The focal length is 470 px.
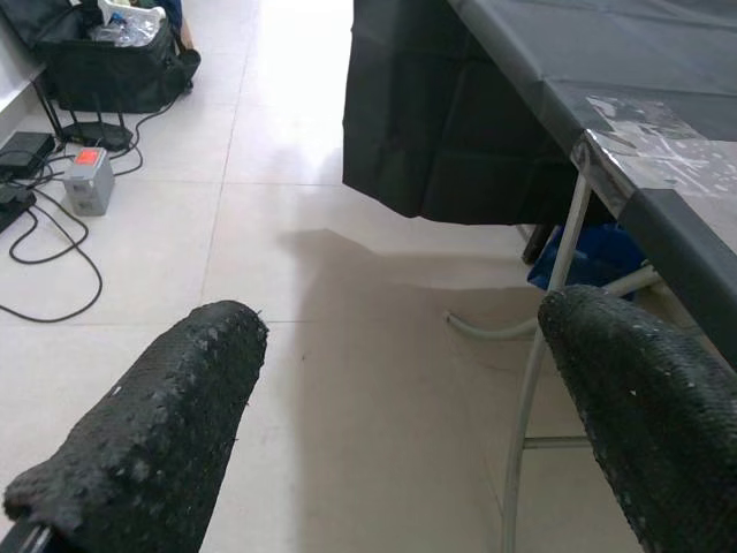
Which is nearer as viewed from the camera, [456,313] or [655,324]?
[655,324]

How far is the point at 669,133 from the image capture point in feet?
0.88

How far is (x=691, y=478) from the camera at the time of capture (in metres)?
0.06

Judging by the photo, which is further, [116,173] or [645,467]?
[116,173]

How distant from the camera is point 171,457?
62 millimetres

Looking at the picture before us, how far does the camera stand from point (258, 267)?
109.0cm

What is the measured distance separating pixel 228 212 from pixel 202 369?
3.988ft

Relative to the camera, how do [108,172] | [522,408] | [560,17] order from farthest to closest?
[108,172], [522,408], [560,17]

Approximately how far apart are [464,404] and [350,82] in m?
0.65

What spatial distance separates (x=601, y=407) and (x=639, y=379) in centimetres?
1.0

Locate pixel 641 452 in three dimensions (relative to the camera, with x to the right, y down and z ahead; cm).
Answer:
(4.0, 2.6, 6.9)

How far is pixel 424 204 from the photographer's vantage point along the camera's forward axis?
93.2 centimetres

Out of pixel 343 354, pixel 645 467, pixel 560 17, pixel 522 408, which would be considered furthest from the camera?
pixel 343 354

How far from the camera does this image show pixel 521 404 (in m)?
0.74

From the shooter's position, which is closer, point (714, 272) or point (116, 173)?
point (714, 272)

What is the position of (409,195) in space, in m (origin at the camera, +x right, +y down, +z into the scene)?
(0.069, -0.163, 0.915)

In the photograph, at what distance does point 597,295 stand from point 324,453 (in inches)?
31.17

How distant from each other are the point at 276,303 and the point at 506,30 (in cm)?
76.5

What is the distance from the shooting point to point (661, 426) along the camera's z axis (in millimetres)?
66

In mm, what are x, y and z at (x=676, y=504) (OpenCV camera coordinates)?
(40, 30, 62)

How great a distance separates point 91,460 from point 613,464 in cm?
7.6

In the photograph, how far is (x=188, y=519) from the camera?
67mm

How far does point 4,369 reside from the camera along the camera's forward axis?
82.9 centimetres
